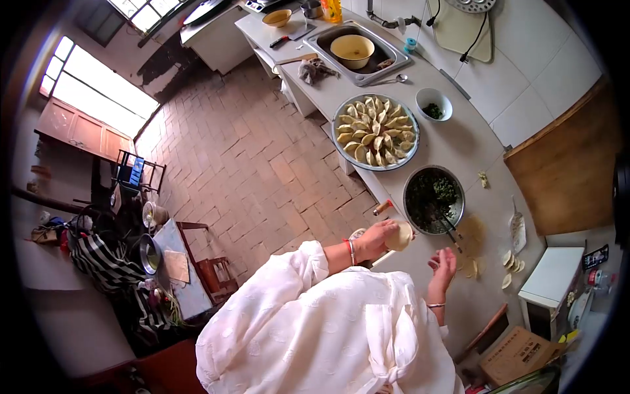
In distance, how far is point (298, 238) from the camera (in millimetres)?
1382

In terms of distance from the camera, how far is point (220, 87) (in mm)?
1838

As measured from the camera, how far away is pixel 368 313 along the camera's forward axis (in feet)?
0.769

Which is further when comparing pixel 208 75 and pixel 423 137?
pixel 208 75

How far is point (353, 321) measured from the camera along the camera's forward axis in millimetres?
219

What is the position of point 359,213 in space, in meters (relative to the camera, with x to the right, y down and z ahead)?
(0.258, 0.105, 1.353)

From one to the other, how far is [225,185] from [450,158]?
5.270 feet

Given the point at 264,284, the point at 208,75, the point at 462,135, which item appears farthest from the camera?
the point at 208,75

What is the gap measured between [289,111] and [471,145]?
1.379 m

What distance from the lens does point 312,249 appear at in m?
0.430

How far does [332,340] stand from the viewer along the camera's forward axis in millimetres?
190

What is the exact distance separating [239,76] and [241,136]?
880 mm

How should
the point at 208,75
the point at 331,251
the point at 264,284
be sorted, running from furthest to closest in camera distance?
the point at 208,75 → the point at 331,251 → the point at 264,284

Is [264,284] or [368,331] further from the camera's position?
[264,284]

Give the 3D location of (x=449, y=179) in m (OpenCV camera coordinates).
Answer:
(0.414, -0.061, 0.555)

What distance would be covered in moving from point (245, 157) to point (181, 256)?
941 millimetres

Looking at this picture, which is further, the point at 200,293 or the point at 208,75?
the point at 208,75

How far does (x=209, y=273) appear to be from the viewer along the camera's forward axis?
120.1 centimetres

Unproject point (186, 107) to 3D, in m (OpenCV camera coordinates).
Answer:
(-1.705, -1.146, 1.938)

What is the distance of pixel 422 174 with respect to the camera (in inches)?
22.91

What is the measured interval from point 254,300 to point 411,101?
2.587 ft

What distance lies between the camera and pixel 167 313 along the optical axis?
1008 mm

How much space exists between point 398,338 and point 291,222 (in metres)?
1.260
